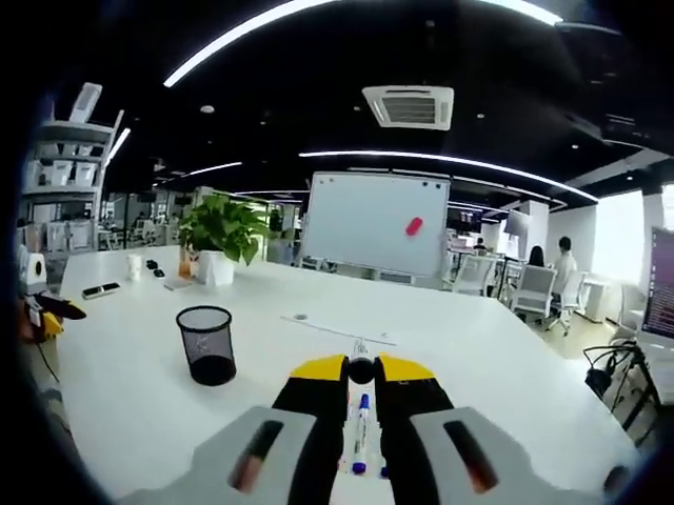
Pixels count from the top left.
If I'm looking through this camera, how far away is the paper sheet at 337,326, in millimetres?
About 527 mm
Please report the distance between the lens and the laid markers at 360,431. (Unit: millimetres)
About 201 mm
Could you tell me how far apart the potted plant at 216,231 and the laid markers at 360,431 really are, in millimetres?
About 682 mm
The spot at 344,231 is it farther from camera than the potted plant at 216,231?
Yep
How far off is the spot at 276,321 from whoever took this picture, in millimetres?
About 511 mm
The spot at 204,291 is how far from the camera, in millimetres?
About 607 mm
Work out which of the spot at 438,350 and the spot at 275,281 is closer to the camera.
The spot at 438,350
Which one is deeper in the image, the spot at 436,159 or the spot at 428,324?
The spot at 436,159
